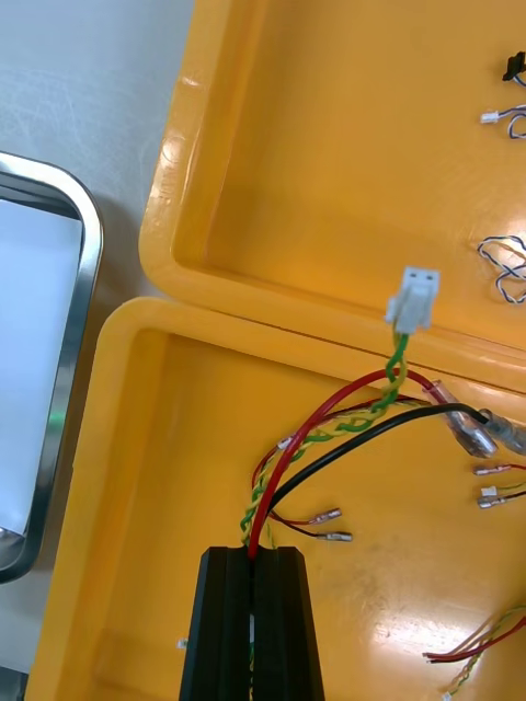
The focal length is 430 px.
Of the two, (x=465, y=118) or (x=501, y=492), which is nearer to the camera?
(x=465, y=118)

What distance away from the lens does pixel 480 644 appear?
0.291 m

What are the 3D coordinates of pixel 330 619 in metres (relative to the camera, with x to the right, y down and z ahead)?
(0.052, 0.184, 0.293)

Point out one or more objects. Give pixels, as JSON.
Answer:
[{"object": "white plug", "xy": [414, 297]}]

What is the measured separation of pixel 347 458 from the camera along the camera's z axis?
0.275 meters

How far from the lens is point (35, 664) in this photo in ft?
0.770

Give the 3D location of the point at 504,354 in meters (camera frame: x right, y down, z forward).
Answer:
(0.120, 0.002, 0.206)

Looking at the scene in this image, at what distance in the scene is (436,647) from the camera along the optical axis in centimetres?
29.3

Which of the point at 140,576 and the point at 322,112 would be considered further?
the point at 140,576

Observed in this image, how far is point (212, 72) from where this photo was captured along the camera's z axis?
7.30 inches

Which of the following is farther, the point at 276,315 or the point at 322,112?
the point at 322,112

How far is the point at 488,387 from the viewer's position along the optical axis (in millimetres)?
202

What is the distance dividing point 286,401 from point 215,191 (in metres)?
0.133

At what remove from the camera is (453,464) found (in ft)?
0.896

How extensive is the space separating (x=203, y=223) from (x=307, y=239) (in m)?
0.062

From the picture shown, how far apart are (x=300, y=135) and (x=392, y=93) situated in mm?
56

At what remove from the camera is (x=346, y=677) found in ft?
0.982

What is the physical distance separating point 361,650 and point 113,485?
209mm
